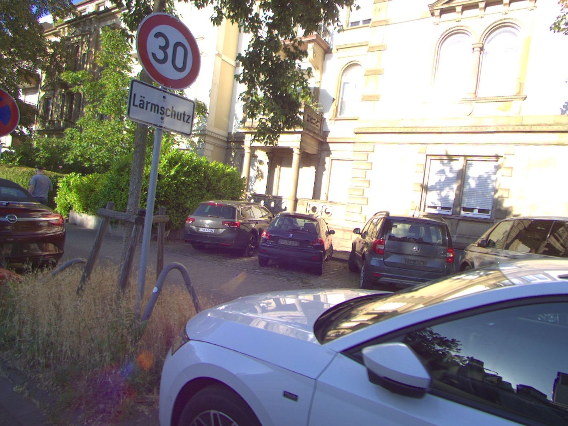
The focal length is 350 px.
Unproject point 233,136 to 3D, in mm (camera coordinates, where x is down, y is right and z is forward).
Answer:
(-3889, -2627, 18677)

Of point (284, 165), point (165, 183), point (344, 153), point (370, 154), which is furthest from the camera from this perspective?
point (284, 165)

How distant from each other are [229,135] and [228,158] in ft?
3.81

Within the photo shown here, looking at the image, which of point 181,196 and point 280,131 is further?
point 181,196

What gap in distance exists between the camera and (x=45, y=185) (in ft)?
33.5

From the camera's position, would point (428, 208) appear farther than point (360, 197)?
No

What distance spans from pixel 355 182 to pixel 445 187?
10.3ft

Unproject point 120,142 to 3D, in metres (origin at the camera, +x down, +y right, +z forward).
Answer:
(-2.82, -6.77, 14.96)

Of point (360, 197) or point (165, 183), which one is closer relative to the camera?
point (165, 183)

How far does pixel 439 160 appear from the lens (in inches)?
459

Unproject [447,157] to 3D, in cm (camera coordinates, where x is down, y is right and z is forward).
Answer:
(-177, 543, 1144)

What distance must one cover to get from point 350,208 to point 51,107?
28.7 m

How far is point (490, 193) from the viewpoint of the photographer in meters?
10.7

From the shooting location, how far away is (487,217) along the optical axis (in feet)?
35.4

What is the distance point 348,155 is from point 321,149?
136cm

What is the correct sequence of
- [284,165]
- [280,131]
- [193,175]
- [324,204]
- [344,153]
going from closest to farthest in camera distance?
[280,131] < [193,175] < [324,204] < [344,153] < [284,165]

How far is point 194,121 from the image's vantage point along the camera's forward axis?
10.9 feet

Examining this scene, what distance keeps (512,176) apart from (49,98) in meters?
34.4

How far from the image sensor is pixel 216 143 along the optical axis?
18.3 meters

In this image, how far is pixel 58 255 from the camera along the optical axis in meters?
5.56

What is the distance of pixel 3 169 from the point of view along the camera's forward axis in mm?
15159

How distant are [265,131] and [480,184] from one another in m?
9.06

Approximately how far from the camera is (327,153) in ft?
51.0
